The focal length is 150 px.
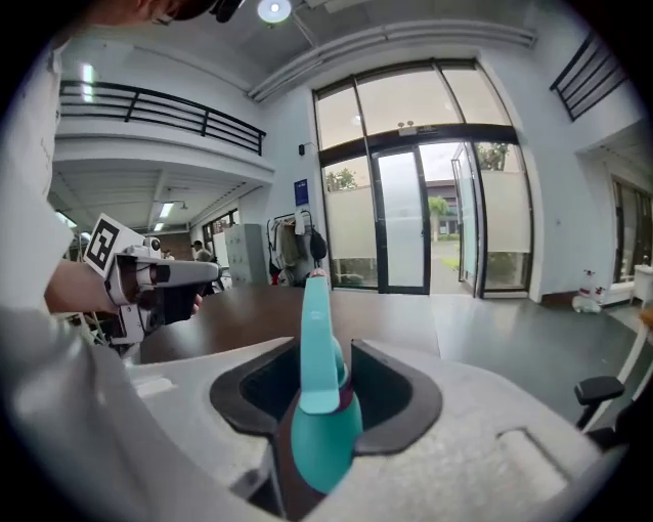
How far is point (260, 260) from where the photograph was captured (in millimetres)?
3228

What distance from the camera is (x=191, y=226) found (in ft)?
16.411

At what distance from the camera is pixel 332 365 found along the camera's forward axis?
0.068m

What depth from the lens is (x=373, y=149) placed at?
2.153 metres

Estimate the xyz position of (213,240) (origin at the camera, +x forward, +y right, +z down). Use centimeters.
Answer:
(475.7, -399.1, -75.2)

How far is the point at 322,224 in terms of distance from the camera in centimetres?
268.3

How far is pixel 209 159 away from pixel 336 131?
219.9cm

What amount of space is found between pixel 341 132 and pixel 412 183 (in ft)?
5.229

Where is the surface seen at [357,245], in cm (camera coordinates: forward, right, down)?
(261.6, 53.6, -27.3)

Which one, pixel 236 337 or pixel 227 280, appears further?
pixel 227 280

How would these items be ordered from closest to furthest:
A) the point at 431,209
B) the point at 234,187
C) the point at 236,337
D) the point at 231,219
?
1. the point at 236,337
2. the point at 431,209
3. the point at 234,187
4. the point at 231,219

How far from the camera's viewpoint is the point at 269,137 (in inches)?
106.80

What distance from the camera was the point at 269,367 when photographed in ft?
0.228

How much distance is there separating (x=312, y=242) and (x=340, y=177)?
1.294 m

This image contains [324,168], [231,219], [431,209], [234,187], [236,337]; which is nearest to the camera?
[236,337]

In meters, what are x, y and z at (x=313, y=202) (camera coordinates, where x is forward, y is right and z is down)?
(2.514, -0.217, -0.993)

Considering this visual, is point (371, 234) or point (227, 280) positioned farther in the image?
point (227, 280)

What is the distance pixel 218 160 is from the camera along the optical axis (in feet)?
6.108

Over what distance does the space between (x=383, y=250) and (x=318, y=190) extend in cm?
149.3

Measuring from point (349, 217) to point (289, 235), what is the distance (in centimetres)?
106.5

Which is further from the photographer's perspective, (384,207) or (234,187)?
(234,187)

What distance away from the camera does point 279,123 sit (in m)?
2.546

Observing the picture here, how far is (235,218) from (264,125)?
8.253 ft
